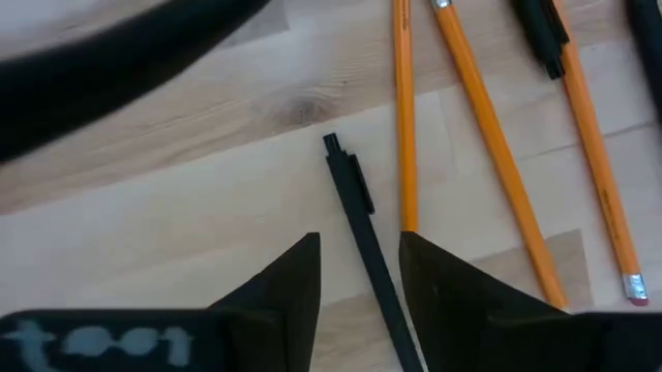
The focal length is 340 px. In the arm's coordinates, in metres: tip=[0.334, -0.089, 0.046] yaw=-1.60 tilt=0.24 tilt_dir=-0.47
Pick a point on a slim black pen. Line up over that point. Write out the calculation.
Slim black pen: at (362, 227)
Going straight down, the gripper lands at: (343, 214)
Error right in the picture ≈ 0.009 m
Error up in the picture ≈ -0.007 m
Picture right, in the arm's axes = (cos(yaw), sin(yaw)) = (cos(-1.60), sin(-1.60)) = (-0.029, -1.000)
Picture up, in the arm's axes = (-sin(yaw), cos(yaw)) = (1.000, -0.029)
Move = error right × picture right + error up × picture up = 0.009 × (-0.029, -1.000) + (-0.007) × (1.000, -0.029) = (-0.007, -0.009) m
New position = tip + move = (0.334, -0.089) + (-0.007, -0.009) = (0.327, -0.098) m
Length of the move = √((-0.007)² + (-0.009)²) = 0.011 m
Lined up already (within 0.02 m)? 0.011 < 0.02, so yes
